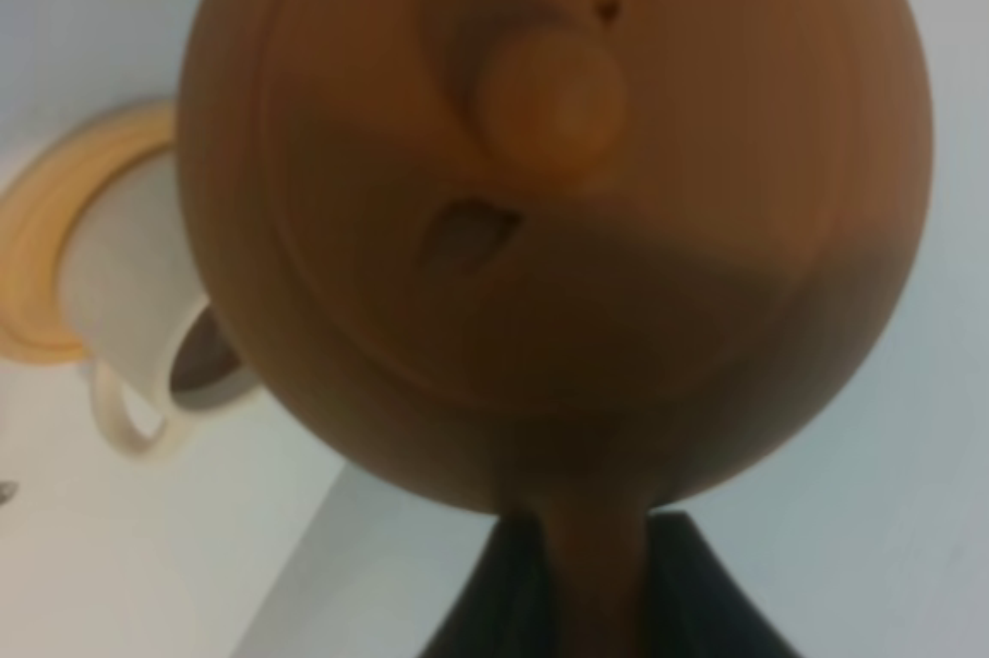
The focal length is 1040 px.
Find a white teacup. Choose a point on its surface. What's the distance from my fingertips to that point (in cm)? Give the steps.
Where the fingertips would meet: at (573, 554), depth ≈ 12.0 cm
White teacup: at (131, 295), depth ≈ 21.2 cm
Ahead = object depth - fingertip depth = 21.2 - 12.0 = 9.2 cm
Right of the fingertips ≈ -8.7 cm
Down from the fingertips ≈ -3.0 cm
Total distance = √(ahead² + right² + down²) = √(9.2² + (-8.7)² + (-3.0)²) = 13.0 cm
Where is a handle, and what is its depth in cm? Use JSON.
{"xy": [120, 432], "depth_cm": 24.6}
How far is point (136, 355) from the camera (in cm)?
21.5
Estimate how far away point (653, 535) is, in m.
0.107
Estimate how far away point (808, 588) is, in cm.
41.3
